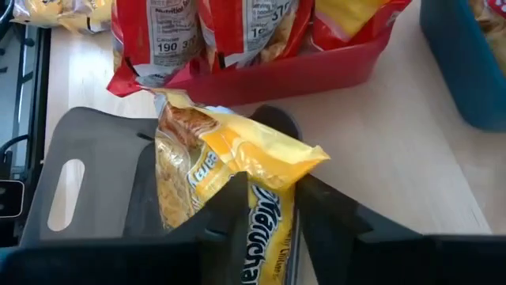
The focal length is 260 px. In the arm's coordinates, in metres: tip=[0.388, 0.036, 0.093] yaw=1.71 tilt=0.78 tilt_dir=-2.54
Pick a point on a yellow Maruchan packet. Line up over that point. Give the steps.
Yellow Maruchan packet: pixel (230, 150)
Where the gripper would land: (276, 186)
Gap right in the picture ≈ -0.017 m
Gap up in the picture ≈ 0.016 m
Picture right, in the arm's axes = (cos(yaw), sin(yaw)) = (cos(1.71), sin(1.71)) = (-0.139, 0.990)
Picture up, in the arm's axes = (-sin(yaw), cos(yaw)) = (-0.990, -0.139)
Move = gap right × picture right + gap up × picture up = -0.017 × (-0.139, 0.990) + 0.016 × (-0.990, -0.139) = (-0.013, -0.019) m
Target = tip + move = (0.388, 0.036) + (-0.013, -0.019) = (0.375, 0.017) m
Distance to move = √((-0.013)² + (-0.019)²) = 0.023 m
Already lined up (within 0.02 m)? 0.023 ≥ 0.02, so no
